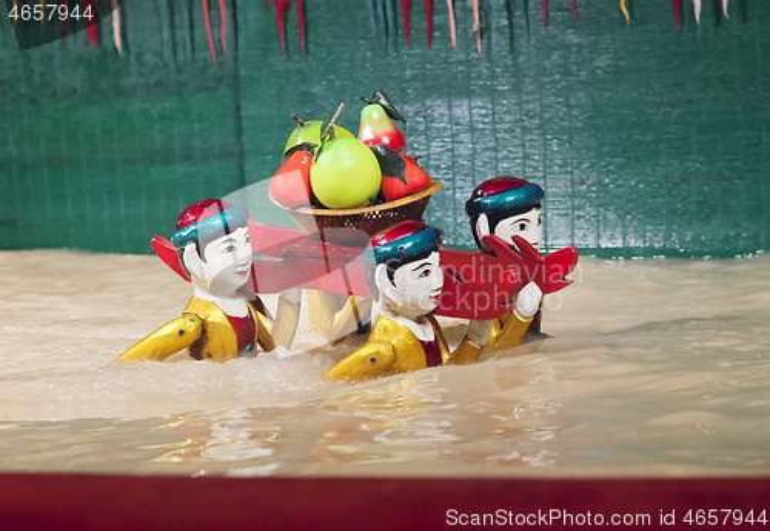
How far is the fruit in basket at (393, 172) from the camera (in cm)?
548.4
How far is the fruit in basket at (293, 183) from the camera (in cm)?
553.9
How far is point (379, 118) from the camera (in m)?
6.301
